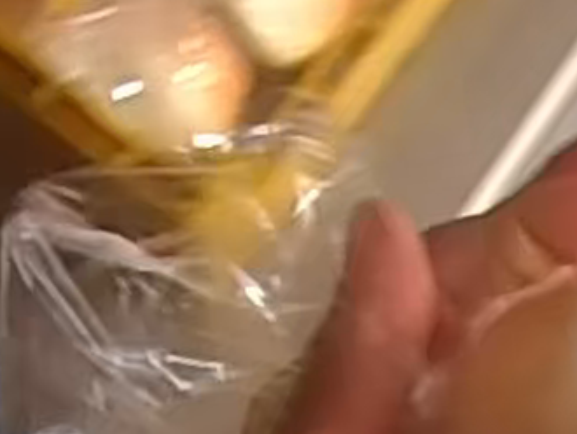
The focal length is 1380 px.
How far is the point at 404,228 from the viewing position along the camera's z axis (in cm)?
25.8

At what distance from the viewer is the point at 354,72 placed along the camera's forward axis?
535 millimetres

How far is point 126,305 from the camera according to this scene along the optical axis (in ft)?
0.861

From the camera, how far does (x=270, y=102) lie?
526 mm

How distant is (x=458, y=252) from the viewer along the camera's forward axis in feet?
0.887

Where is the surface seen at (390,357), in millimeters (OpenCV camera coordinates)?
(18, 25, 249)

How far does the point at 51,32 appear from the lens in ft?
1.552

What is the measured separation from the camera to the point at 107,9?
1.538 ft

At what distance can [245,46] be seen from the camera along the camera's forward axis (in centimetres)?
51.6

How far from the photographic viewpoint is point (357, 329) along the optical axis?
0.251m
